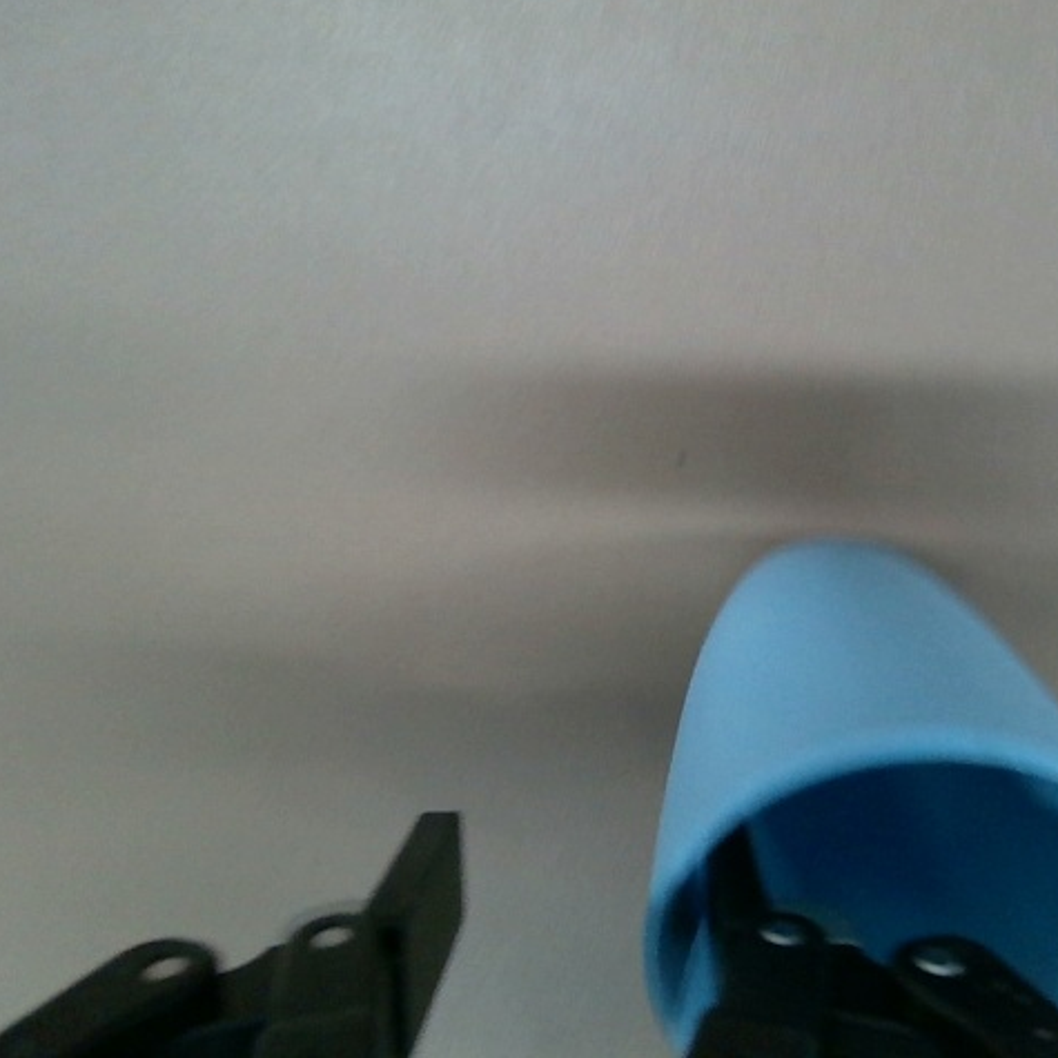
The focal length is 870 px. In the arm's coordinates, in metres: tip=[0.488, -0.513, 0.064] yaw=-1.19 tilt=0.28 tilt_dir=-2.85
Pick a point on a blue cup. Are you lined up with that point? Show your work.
Blue cup: at (918, 749)
Where the gripper would land: (602, 663)
Gap right in the image ~ 0.053 m
Gap up in the image ~ 0.041 m, after correcting for the viewing angle (in raw pixels, the point is below the landing spot)
Image right, in the arm's axes = (cos(yaw), sin(yaw)) = (cos(-1.19), sin(-1.19)) = (0.372, -0.928)
Image up, in the arm's axes = (-sin(yaw), cos(yaw)) = (0.928, 0.372)
Move = gap right * image right + gap up * image up = 0.053 * (0.372, -0.928) + 0.041 * (0.928, 0.372) = (0.058, -0.034) m
Goal = tip + move = (0.488, -0.513) + (0.058, -0.034) = (0.546, -0.547) m
Length of the move = sqrt(0.058**2 + (-0.034)**2) = 0.067 m
Lined up (within 0.02 m)? 0.067 >= 0.02, so no
